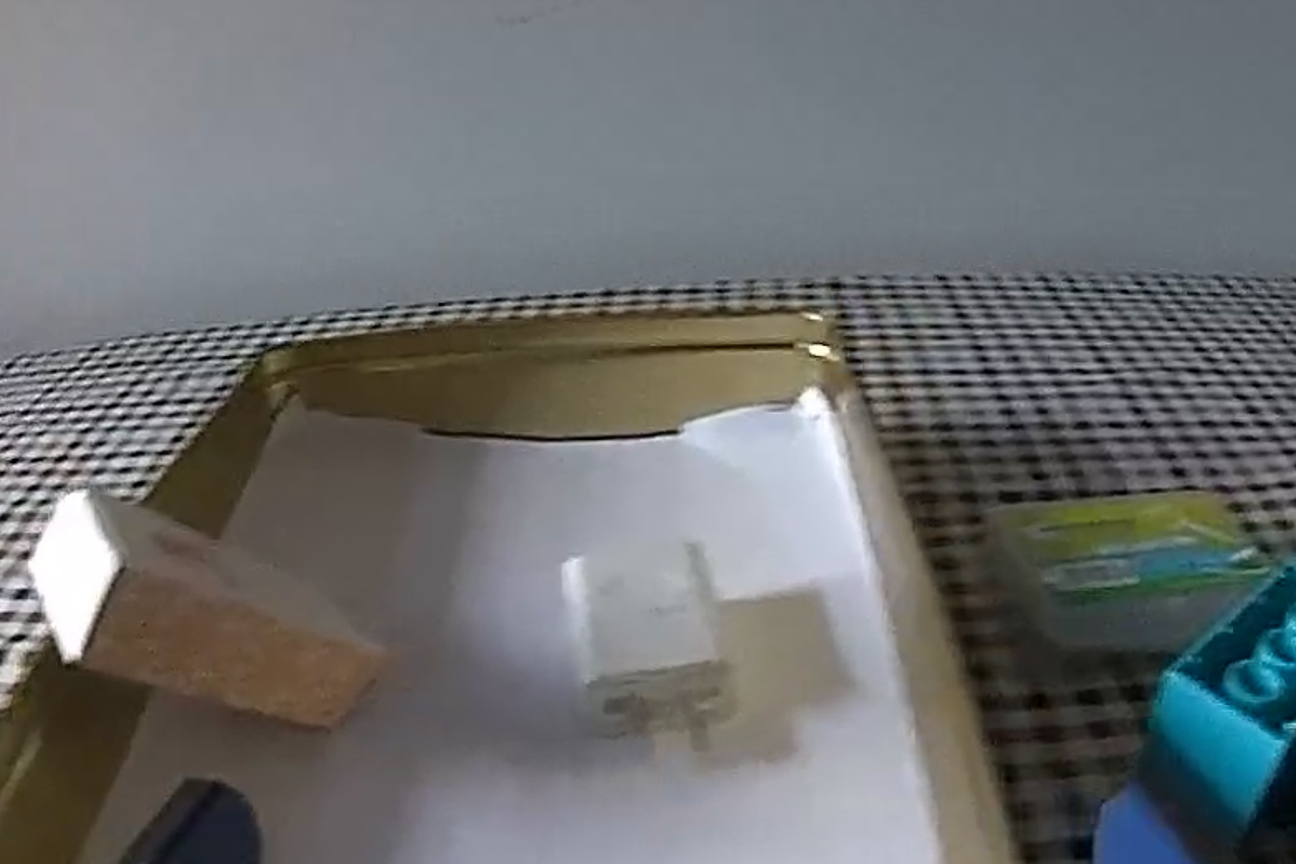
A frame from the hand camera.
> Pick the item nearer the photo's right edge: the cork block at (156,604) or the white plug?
the white plug
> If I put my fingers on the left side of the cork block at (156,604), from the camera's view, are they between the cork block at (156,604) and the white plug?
no
